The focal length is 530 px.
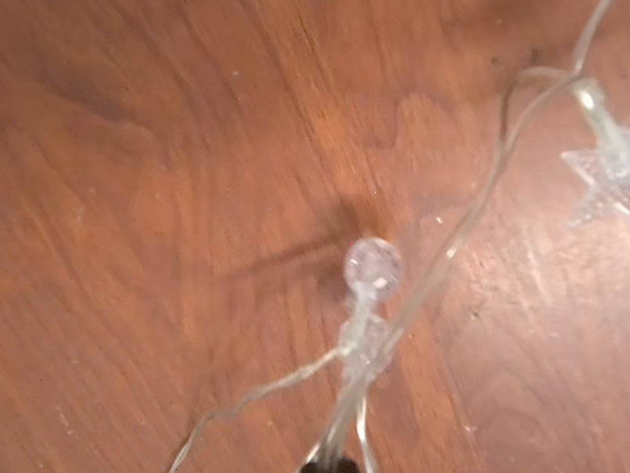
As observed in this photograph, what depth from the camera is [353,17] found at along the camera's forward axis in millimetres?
140

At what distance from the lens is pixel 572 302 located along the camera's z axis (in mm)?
164

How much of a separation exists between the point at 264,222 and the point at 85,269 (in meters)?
0.069

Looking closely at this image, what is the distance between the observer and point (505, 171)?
151mm

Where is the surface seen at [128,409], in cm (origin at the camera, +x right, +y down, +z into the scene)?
(-7.2, 6.1, 21.4)

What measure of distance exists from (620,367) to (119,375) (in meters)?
0.175

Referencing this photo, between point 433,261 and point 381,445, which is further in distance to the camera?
point 381,445

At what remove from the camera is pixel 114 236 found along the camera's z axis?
0.603ft

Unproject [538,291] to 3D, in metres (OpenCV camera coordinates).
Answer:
(0.069, 0.016, 0.164)

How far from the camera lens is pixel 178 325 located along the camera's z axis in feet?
0.635

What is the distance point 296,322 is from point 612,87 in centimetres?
11.8

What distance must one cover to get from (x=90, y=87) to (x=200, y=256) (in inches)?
2.41

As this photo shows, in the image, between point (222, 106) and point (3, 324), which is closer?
point (222, 106)

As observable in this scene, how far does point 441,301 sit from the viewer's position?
171mm

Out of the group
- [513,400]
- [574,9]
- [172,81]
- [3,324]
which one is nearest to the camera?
[574,9]

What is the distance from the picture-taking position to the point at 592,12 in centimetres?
12.9

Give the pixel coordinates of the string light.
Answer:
(371,266)

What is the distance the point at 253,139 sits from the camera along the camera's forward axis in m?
0.160
